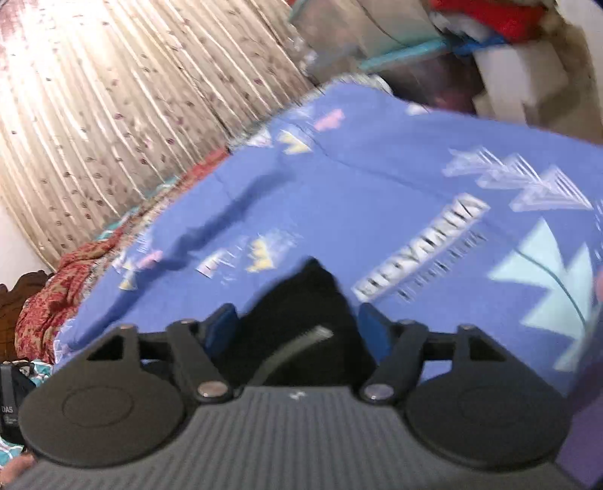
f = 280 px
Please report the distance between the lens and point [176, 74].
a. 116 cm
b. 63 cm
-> a
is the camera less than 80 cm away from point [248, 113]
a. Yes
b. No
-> b
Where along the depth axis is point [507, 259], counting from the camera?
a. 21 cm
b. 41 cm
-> a
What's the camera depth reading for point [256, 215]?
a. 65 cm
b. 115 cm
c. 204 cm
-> a
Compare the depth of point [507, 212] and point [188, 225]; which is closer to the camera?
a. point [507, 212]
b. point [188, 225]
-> a
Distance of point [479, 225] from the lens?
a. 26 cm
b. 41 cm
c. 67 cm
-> a
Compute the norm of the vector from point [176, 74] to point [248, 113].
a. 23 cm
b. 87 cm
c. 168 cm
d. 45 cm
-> d
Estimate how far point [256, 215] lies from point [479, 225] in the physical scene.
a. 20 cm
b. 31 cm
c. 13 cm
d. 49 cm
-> d
